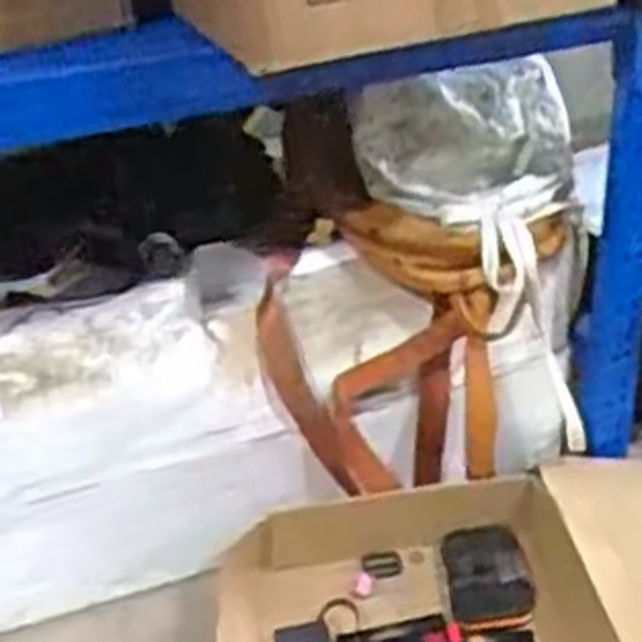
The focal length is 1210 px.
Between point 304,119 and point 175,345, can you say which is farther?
point 304,119

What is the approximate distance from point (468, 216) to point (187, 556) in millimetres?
418

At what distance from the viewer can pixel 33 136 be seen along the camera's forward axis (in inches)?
37.08

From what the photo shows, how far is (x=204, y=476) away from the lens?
1125mm

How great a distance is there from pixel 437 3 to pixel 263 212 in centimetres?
58.0

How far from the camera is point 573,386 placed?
1.257m

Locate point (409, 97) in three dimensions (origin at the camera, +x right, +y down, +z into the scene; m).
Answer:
(0.081, -0.205, 1.109)

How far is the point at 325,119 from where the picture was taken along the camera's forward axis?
124.6 cm

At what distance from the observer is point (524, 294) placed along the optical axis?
3.666 feet

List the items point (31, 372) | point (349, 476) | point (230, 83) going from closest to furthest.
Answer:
point (230, 83) → point (31, 372) → point (349, 476)

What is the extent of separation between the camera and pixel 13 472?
3.499 feet

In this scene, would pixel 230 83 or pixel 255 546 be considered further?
pixel 255 546

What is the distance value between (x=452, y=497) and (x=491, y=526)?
4.7 cm

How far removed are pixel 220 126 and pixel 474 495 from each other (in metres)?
0.464

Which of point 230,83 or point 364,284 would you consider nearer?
point 230,83

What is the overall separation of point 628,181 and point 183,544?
54.3 cm

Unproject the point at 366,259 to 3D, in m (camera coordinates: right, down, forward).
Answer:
(0.042, -0.057, 1.119)

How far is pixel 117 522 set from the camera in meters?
1.122

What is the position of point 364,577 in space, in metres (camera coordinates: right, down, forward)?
(0.042, 0.248, 1.176)

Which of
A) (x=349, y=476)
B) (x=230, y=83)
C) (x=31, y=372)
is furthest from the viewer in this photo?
(x=349, y=476)

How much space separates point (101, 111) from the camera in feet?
3.036

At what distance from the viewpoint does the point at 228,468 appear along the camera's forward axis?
3.705ft

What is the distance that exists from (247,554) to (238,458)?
0.116 meters
